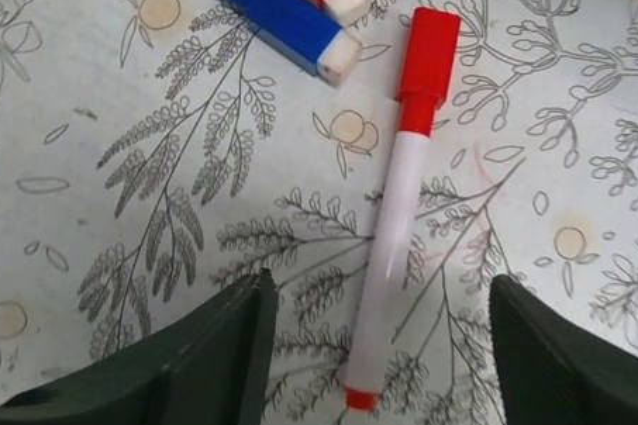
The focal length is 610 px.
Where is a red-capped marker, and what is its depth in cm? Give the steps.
Position in the image: (427, 68)
Endpoints: (356, 408), (439, 12)
Apparent span = √((439 − 356)² + (408 − 12)²) = 405 px
Physical span ≈ 10.5 cm
Depth = focal length × physical span ÷ apparent span = 610 × 10.5 ÷ 405 = 15.8 cm
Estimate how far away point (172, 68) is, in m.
0.162
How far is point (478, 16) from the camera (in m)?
0.174
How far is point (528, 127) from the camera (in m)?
0.172
